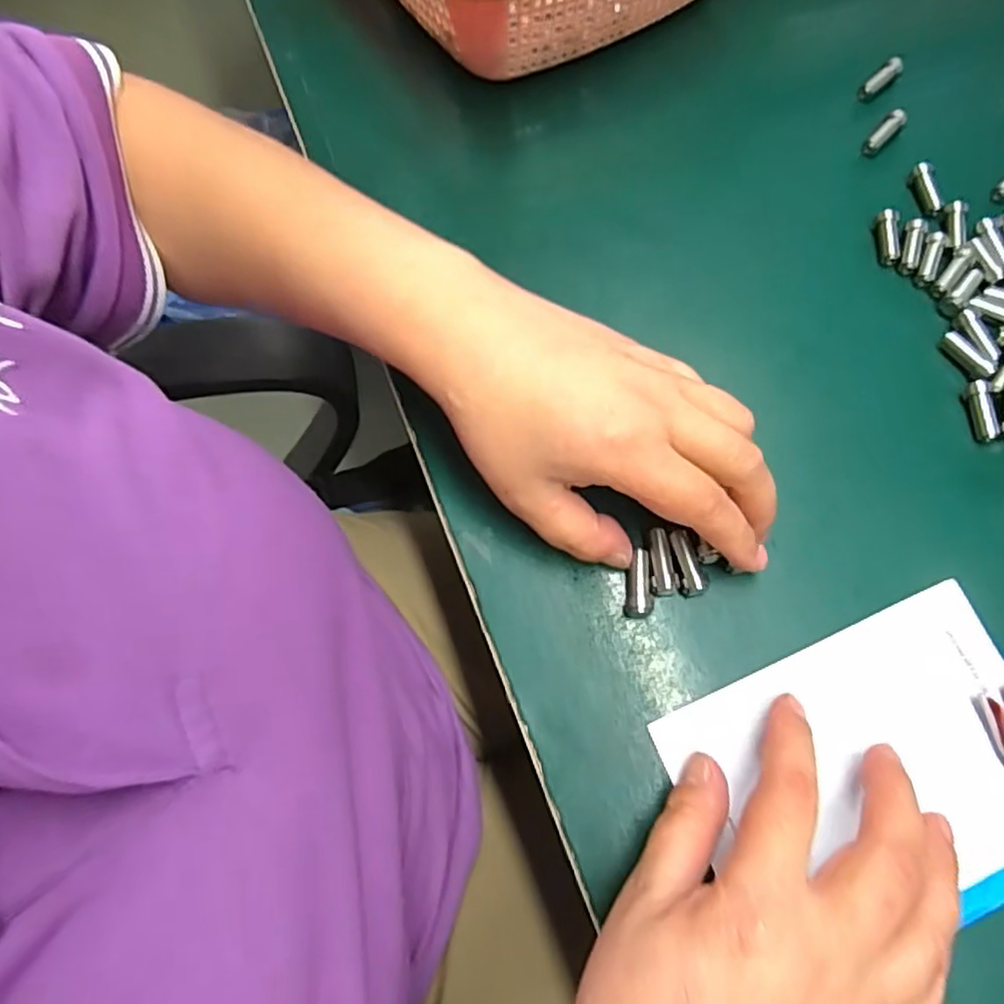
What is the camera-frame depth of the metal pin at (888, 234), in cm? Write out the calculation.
Opposite edges: (884, 209), (888, 268)
Physical size across the view: about 2.9 cm
Apparent size = sqrt((888 - 884)^2 + (268 - 209)^2) = 59 px
Focal length: about 660 px
Distance = focal length * physical size / apparent size = 660 * 2.9 / 59 = 32.4 cm
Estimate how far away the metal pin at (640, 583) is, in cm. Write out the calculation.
Opposite edges: (641, 547), (636, 619)
Physical size across the view: about 2.9 cm
Apparent size = sqrt((641 - 636)^2 + (619 - 547)^2) = 72 px
Distance = focal length * physical size / apparent size = 660 * 2.9 / 72 = 26.6 cm
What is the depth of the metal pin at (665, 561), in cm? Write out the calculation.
Opposite edges: (658, 526), (667, 596)
Physical size across the view: about 2.9 cm
Apparent size = sqrt((667 - 658)^2 + (596 - 526)^2) = 71 px
Distance = focal length * physical size / apparent size = 660 * 2.9 / 71 = 27.0 cm
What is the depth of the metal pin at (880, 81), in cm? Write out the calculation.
Opposite edges: (859, 99), (902, 60)
Physical size across the view: about 3.3 cm
Apparent size = sqrt((902 - 859)^2 + (99 - 60)^2) = 58 px
Distance = focal length * physical size / apparent size = 660 * 3.3 / 58 = 37.6 cm
